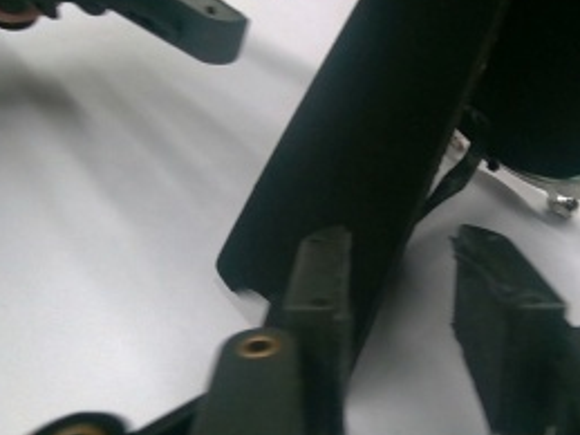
relative depth the spot at pixel (110, 128) wrt the spot at pixel (319, 294) - 17.7 cm
estimated depth of the spot at pixel (180, 220) - 20.6 cm
the spot at pixel (428, 117) range from camera - 11.5 cm
camera range gap the spot at pixel (151, 404) over the spot at pixel (386, 164) - 3.0 cm
the spot at pixel (290, 366) observed depth - 6.4 cm
